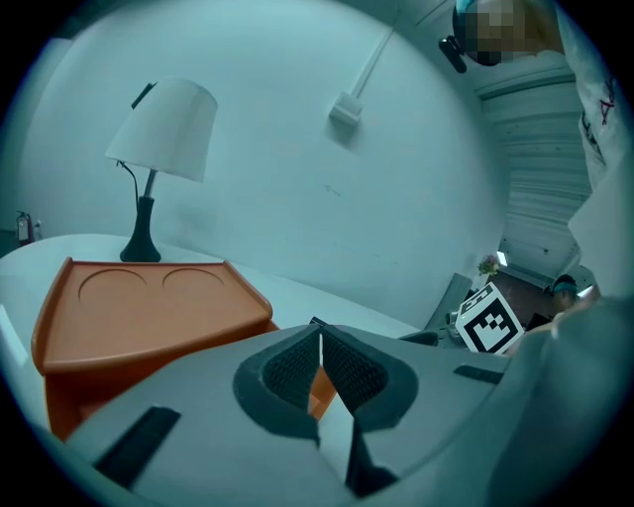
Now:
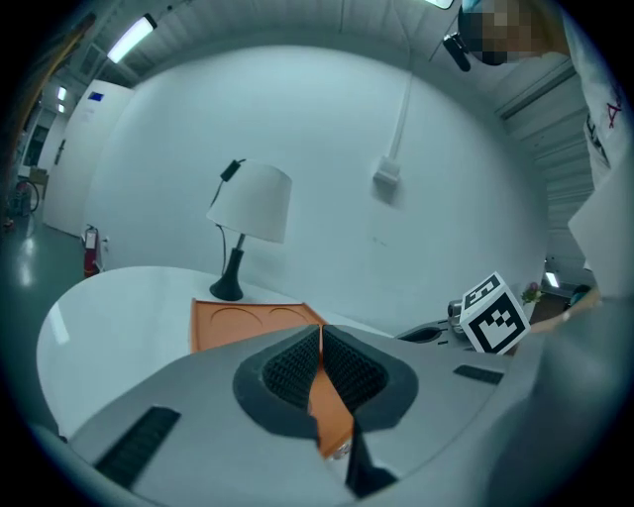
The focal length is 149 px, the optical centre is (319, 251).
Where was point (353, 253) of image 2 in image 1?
[299, 203]
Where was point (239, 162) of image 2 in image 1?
[153, 84]
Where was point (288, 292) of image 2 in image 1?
[222, 253]
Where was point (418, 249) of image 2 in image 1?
[377, 202]
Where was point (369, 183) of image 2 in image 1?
[324, 121]
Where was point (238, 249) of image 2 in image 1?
[146, 196]
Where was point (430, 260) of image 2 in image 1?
[389, 217]
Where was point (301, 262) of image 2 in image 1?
[235, 214]
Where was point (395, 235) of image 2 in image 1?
[351, 183]
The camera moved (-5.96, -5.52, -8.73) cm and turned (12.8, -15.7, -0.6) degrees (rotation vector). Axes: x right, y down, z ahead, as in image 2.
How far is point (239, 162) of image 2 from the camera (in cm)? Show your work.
Same point in image 1: (153, 84)
Lens distortion: too large to triangulate
Depth by eye: about 32.7 cm
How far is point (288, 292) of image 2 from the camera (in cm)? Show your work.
Same point in image 1: (222, 253)
Lens distortion: too large to triangulate
Depth by eye: about 54.8 cm
